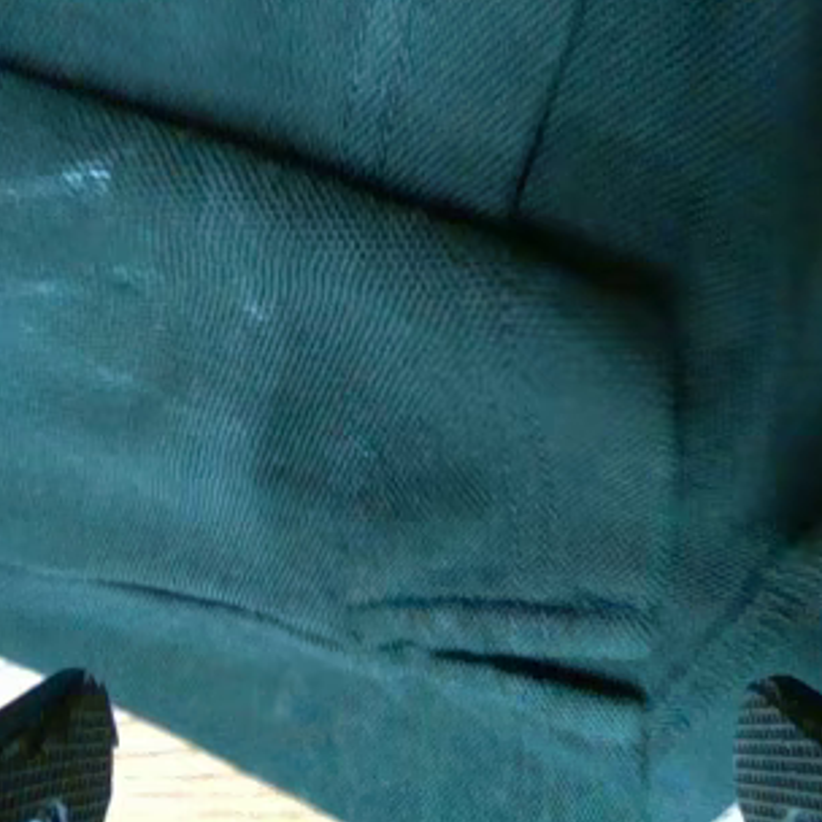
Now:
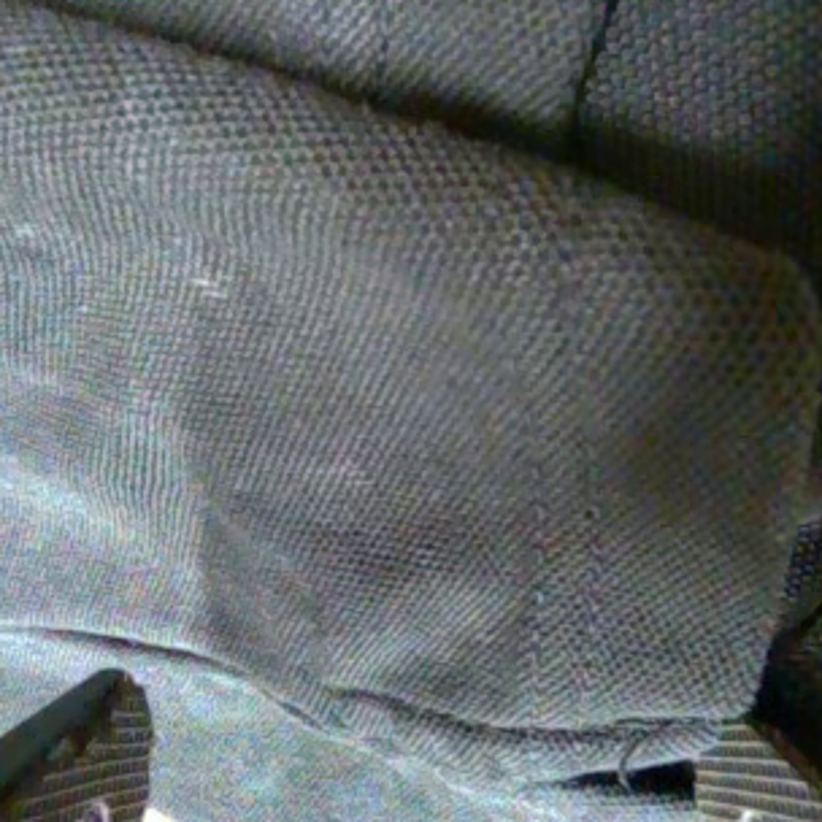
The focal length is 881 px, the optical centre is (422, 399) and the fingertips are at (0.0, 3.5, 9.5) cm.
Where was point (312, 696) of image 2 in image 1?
[335, 615]
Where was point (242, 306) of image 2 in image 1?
[280, 327]
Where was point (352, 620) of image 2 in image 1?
[372, 550]
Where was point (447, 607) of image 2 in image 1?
[445, 534]
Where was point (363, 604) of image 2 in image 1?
[379, 539]
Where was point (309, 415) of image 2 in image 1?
[330, 403]
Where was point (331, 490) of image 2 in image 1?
[346, 461]
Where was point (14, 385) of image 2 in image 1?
[95, 381]
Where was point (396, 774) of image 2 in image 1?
[388, 697]
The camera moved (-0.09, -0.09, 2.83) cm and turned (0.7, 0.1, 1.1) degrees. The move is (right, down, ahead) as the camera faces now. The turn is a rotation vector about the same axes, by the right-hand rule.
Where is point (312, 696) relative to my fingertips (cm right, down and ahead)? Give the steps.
Same point in image 1: (335, 615)
Lens distortion: small
Corrected for the turn = (335, 615) rotated by (-0.7, -0.1, -1.1) degrees = (337, 628)
Shift in y = 628 - 696 = -68 px
Pixels from centre = 628 - 399 = 229 px
Depth = (focal length * move down - pixels from centre * move ahead) / shift = (881 * (-0.09) - 229 * 2.83) / (-68) = (-79.29 - 648.07) / (-68) = -727.36 / (-68) = 10.7 cm
Right of the camera = (x - centre x) * depth / focal length = (312 - 422) * 10.7 / 881 = -1.3 cm
Down from the camera = (y - centre y) * depth / focal length = (696 - 399) * 10.7 / 881 = 3.6 cm
Offset = (right, down, depth) - fingertips = (-1.3, 3.6, 10.7) - (0.0, 3.5, 9.5) = (-1.3, 0.1, 1.2) cm
Would closing now pinch that exact spot? maybe
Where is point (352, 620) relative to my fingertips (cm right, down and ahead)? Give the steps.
Same point in image 1: (372, 550)
Lens distortion: small
Corrected for the turn = (372, 550) rotated by (-0.7, -0.1, -1.1) degrees = (373, 562)
Shift in y = 562 - 620 = -58 px
Pixels from centre = 562 - 399 = 163 px
Depth = (focal length * move down - pixels from centre * move ahead) / shift = (881 * (-0.09) - 163 * 2.83) / (-58) = (-79.29 - 461.29) / (-58) = -540.58 / (-58) = 9.3 cm
Right of the camera = (x - centre x) * depth / focal length = (352 - 422) * 9.3 / 881 = -0.7 cm
Down from the camera = (y - centre y) * depth / focal length = (620 - 399) * 9.3 / 881 = 2.3 cm
Offset = (right, down, depth) - fingertips = (-0.7, 2.3, 9.3) - (0.0, 3.5, 9.5) = (-0.7, -1.2, -0.2) cm
Would closing now pinch that exact spot? maybe
